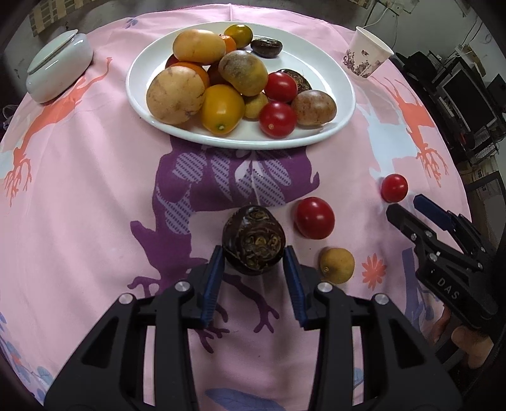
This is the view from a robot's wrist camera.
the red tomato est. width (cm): 3.1
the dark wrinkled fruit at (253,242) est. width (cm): 3.9
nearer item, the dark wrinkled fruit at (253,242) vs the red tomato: dark wrinkled fruit
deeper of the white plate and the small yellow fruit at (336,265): white plate
